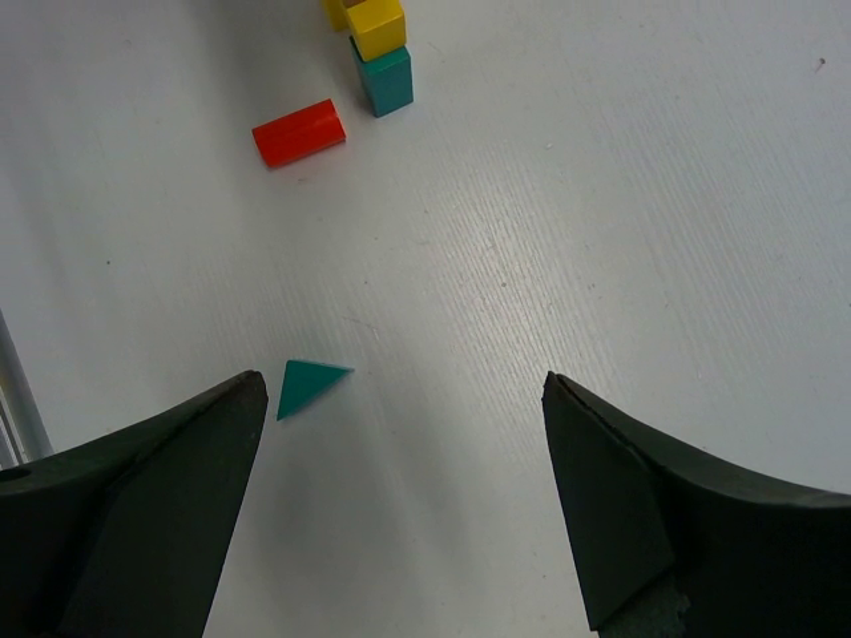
Input: Left/right offset of the yellow block at pixel (376,20) with respect to the end effector? Measure in cm.
Output: left 1.9 cm
Input: Left/right offset of the teal cube at pixel (386,76) with respect to the end effector? Measure in cm.
Output: left 1.7 cm
Input: Left/right offset of the teal triangle at pixel (309,379) with respect to the end effector?
(A) right 6.0 cm
(B) left 6.0 cm
Output: B
Input: would 10 cm of forward travel leave the gripper short of the yellow block at pixel (376,20)
(A) No
(B) Yes
Output: B
Input: The teal cube at pixel (386,76): how far in front of the fingers, along the direction the hand points?
(A) 20.1 cm
(B) 10.6 cm
Output: A
Input: From where this photo was taken, how far away is the teal triangle at pixel (309,379)?
(A) 45.3 cm
(B) 70.2 cm
(C) 29.3 cm
(D) 18.9 cm
Output: C
